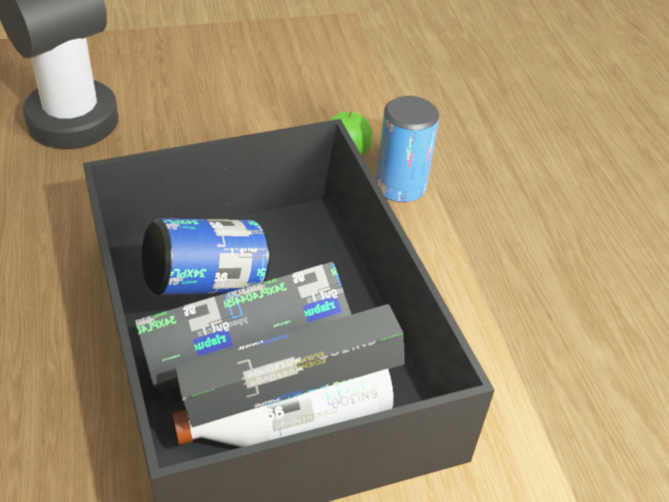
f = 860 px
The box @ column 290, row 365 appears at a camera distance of 75.1 centimeters.
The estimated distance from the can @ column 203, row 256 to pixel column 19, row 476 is 26.9 centimeters.
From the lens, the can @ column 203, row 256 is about 81.0 centimeters away.
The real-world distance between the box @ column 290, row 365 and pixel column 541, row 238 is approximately 160.7 centimeters.
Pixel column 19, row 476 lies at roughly 79.4 centimeters from the camera.
